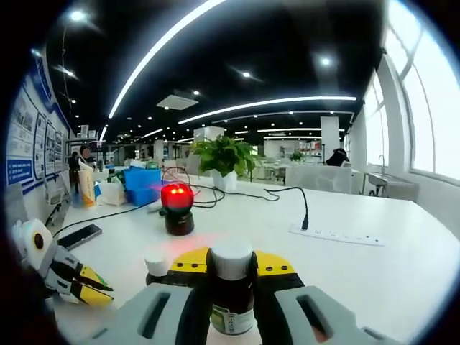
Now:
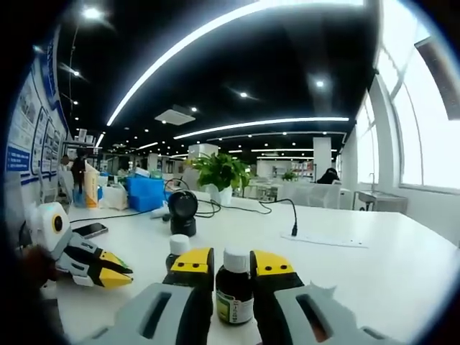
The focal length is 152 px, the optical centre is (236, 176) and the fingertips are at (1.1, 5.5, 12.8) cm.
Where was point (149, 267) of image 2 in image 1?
[138, 275]
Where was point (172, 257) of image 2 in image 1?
[150, 275]
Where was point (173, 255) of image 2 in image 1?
[151, 276]
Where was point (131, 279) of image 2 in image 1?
[112, 298]
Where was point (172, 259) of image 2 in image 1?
[151, 278]
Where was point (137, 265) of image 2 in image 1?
[127, 272]
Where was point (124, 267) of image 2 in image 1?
[103, 285]
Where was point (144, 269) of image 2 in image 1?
[133, 278]
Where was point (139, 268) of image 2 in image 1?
[128, 275]
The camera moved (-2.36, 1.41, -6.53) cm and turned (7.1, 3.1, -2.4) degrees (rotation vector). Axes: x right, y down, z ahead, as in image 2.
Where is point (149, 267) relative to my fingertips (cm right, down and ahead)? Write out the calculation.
Same point in image 1: (138, 275)
Lens distortion: too large to triangulate
Depth ≈ 22.2 cm
Right of the camera ≈ -17.2 cm
Down from the camera ≈ 18.0 cm
Offset = (right, down, depth) - fingertips = (-17.2, 18.0, 22.2) - (1.1, 5.5, 12.8) = (-18.3, 12.5, 9.4) cm
If I closed now, would that point be between the fingertips? no
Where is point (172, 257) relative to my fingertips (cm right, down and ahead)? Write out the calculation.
Same point in image 1: (150, 275)
Lens distortion: too large to triangulate
Depth ≈ 17.6 cm
Right of the camera ≈ -9.0 cm
Down from the camera ≈ 11.3 cm
Offset = (right, down, depth) - fingertips = (-9.0, 11.3, 17.6) - (1.1, 5.5, 12.8) = (-10.1, 5.8, 4.8) cm
If I closed now, would that point be between the fingertips? no
